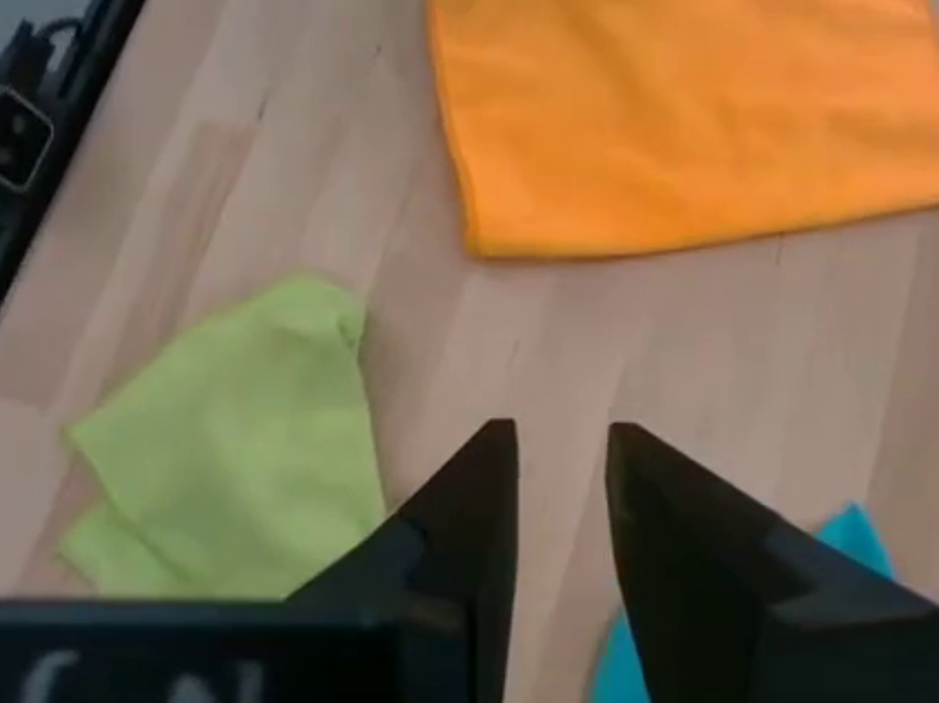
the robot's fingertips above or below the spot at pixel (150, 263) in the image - Below.
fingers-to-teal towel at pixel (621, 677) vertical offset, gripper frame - Down 22 cm.
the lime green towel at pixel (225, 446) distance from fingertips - 26 cm.
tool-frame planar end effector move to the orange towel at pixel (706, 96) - Right 11 cm / up 4 cm.
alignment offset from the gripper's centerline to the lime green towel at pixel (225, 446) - Left 14 cm / down 10 cm.
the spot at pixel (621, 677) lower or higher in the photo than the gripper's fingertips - Lower.
